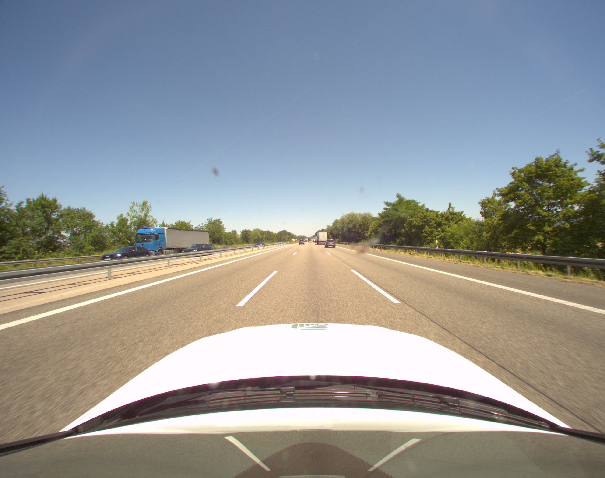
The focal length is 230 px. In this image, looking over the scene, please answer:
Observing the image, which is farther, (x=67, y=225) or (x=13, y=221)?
(x=67, y=225)

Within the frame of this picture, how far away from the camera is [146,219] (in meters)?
41.5

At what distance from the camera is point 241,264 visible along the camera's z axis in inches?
561

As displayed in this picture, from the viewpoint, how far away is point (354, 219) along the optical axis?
7008 cm

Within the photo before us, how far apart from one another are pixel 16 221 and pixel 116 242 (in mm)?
13500

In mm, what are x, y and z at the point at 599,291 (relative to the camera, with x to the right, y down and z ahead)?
(8013, 1464, 6190)

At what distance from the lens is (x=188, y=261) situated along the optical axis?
1752cm

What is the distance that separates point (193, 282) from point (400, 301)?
678 cm

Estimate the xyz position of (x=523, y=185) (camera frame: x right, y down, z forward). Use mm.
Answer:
(13558, -3215, 14137)

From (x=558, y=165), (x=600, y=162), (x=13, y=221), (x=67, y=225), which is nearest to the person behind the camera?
(x=600, y=162)

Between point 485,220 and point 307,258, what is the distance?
14.8 metres

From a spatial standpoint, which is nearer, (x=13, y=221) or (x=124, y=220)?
(x=13, y=221)

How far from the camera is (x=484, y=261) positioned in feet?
48.7

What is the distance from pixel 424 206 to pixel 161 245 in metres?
37.5

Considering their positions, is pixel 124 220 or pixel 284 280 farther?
pixel 124 220

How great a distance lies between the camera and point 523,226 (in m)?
14.4

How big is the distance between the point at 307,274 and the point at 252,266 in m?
4.60

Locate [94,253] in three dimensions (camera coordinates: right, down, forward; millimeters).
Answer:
(-28614, 2041, 30517)

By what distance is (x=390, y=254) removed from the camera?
71.2 ft

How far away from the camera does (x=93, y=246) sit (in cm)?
3324

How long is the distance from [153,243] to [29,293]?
83.5 feet

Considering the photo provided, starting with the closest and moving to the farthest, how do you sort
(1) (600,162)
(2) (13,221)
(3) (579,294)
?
(3) (579,294) → (1) (600,162) → (2) (13,221)

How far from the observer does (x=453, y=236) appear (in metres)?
20.7
